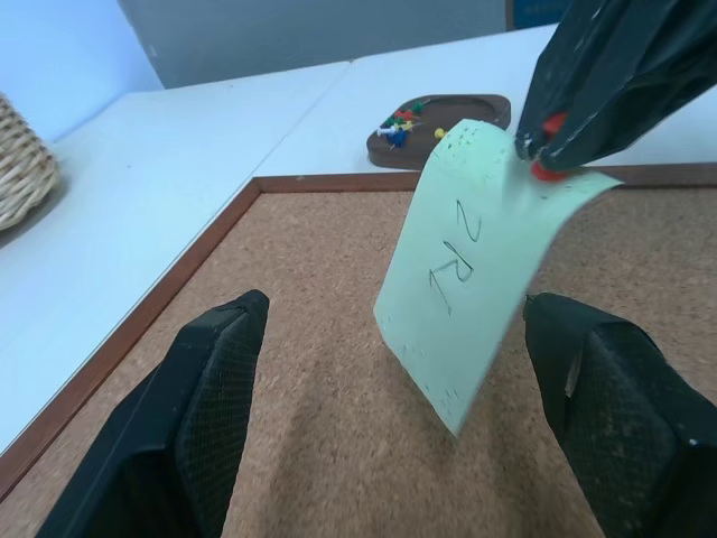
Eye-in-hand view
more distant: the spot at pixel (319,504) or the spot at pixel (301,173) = spot at pixel (301,173)
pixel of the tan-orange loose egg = tan-orange loose egg not visible
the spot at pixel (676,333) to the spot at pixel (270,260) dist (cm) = 18.5
